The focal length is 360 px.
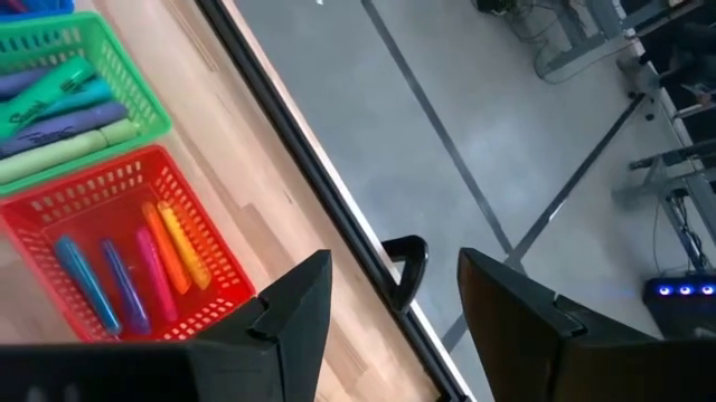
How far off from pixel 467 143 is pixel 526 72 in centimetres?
103.3

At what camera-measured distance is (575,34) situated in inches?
103.98

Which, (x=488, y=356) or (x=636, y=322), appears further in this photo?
(x=636, y=322)

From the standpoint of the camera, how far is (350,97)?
64.06 inches

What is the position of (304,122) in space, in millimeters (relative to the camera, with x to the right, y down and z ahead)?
(-73, -96, 443)

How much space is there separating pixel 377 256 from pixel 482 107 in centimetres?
198.8

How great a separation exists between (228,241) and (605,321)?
34.8 centimetres

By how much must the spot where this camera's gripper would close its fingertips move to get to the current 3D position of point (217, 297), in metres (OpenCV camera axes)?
(-0.145, 0.070, 0.223)

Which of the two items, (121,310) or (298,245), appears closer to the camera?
(121,310)

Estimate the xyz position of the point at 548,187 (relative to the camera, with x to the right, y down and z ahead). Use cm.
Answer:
(121.8, -9.2, 239.0)

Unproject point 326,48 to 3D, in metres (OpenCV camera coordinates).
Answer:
(-0.171, -0.683, 1.621)

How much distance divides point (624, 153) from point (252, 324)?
3.991m

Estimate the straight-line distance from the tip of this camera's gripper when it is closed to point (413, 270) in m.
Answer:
0.331

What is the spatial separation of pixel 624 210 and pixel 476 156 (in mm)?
1802

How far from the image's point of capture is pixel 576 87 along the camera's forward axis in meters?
3.028

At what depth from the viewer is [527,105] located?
2.497 meters

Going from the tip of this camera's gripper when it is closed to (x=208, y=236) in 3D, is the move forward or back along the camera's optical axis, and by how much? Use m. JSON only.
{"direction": "forward", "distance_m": 0.204}

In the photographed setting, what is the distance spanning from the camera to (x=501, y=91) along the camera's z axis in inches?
92.71

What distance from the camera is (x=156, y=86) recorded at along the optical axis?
35.9 cm

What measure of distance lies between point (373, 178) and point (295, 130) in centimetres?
117.0

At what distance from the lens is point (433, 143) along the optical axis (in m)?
1.859

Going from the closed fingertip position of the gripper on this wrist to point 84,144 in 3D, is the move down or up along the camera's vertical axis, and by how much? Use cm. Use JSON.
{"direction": "up", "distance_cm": 6.5}

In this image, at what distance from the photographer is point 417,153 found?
1.777 m

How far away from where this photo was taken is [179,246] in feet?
1.070

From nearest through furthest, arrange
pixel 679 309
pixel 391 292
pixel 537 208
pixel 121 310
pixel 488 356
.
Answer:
1. pixel 488 356
2. pixel 121 310
3. pixel 391 292
4. pixel 537 208
5. pixel 679 309

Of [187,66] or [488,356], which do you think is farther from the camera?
[187,66]

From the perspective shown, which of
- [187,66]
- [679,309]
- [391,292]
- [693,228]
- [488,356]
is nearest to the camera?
[488,356]
